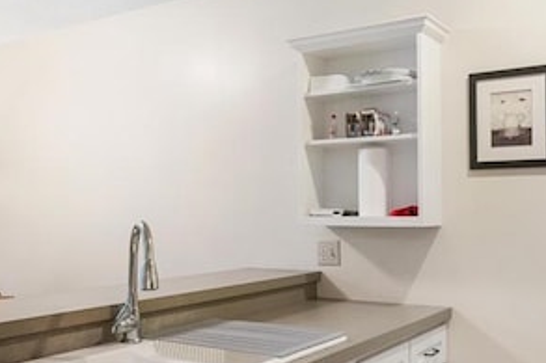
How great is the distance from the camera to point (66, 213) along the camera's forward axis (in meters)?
3.76

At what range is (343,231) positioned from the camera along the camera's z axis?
2712 millimetres

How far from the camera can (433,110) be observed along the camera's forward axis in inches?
95.2

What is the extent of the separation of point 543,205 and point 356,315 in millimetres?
816

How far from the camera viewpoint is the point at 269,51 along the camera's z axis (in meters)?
2.99

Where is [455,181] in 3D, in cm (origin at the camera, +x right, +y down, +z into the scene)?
(74, 0, 245)

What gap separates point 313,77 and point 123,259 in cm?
160

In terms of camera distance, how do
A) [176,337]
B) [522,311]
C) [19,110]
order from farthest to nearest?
[19,110] > [522,311] > [176,337]

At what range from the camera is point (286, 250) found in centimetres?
289

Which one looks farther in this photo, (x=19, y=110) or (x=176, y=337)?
(x=19, y=110)

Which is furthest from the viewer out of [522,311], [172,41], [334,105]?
[172,41]

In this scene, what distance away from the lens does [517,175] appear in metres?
2.32

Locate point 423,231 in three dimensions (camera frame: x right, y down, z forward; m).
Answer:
(0.63, 0.21, 2.50)

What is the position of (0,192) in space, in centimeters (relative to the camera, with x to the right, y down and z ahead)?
(-179, 8, 409)

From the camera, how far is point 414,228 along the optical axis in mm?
2505

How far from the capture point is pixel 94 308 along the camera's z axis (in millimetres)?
1774

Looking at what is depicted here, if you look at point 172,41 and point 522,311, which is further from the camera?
point 172,41

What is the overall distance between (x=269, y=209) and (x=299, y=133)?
0.48 m

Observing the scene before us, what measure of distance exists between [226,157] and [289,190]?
1.36 ft

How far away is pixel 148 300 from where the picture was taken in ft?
6.39

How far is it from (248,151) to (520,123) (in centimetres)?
129

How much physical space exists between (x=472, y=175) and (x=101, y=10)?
2.28 m

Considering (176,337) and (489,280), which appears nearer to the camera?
(176,337)
